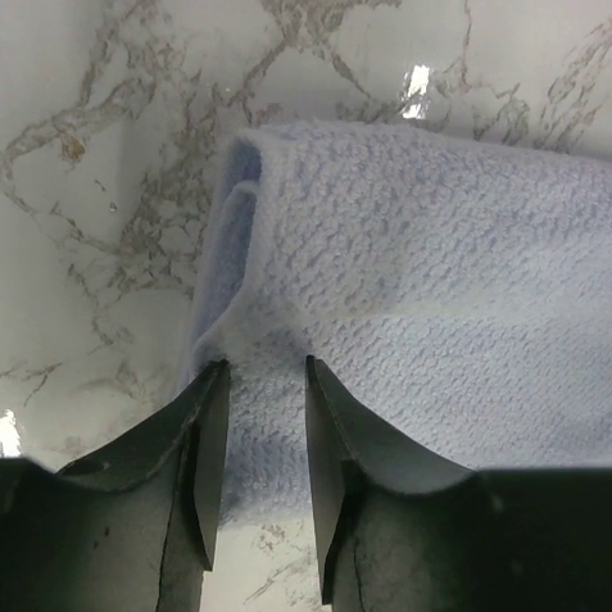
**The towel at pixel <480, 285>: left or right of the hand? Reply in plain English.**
To reach the towel at pixel <480, 285>, the hand has to go right.

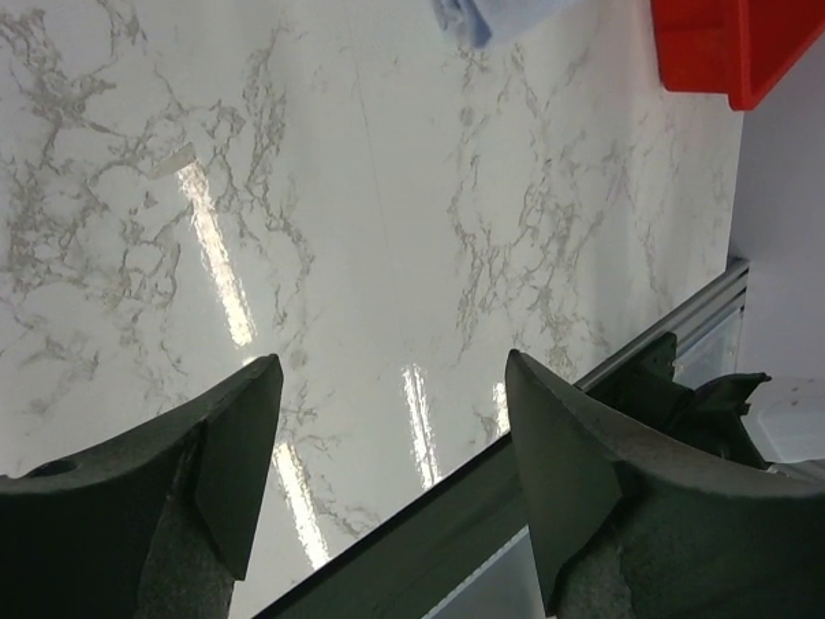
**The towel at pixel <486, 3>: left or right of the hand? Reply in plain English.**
To reach the towel at pixel <486, 3>, the hand has to go right.

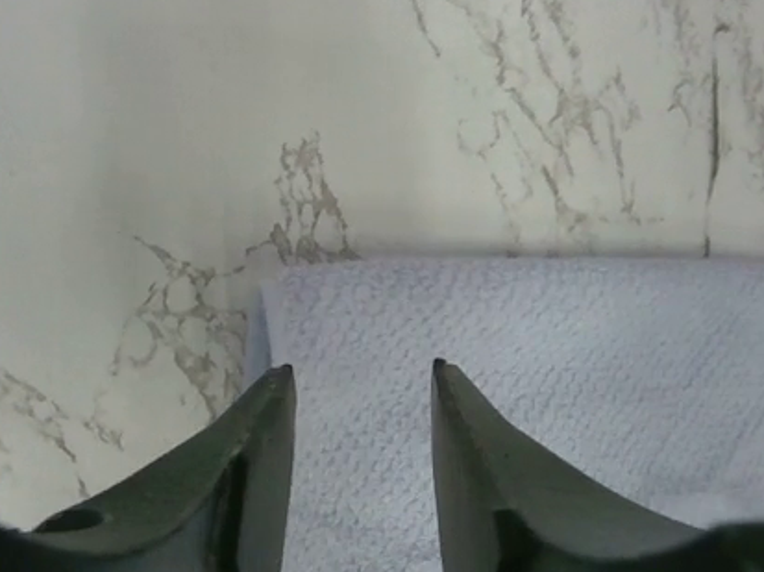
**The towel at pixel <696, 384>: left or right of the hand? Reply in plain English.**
To reach the towel at pixel <696, 384>, the hand has to go right.

